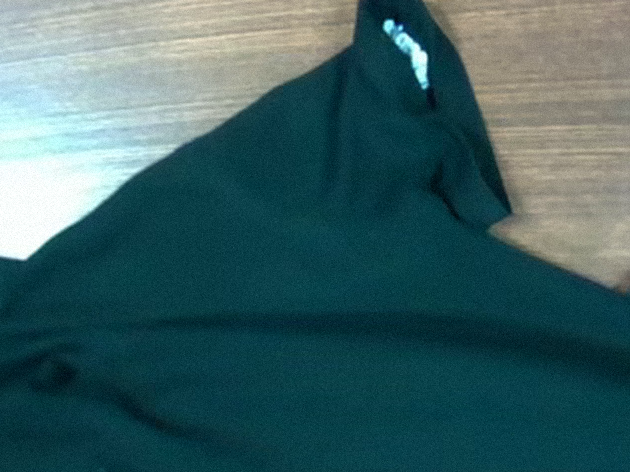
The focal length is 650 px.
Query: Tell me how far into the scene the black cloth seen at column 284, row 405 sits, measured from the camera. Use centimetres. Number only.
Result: 36.2
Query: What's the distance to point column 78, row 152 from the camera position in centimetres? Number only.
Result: 40.2
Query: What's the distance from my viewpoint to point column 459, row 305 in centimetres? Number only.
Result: 35.7
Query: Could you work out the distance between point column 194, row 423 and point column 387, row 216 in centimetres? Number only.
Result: 16.3
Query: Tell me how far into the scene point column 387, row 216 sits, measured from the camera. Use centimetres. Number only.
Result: 36.9
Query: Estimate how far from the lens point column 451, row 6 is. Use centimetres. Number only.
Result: 38.4
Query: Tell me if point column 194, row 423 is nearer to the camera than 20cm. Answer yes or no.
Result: no
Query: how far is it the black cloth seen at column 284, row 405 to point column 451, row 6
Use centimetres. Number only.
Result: 24.7
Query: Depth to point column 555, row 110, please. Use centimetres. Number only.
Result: 36.8
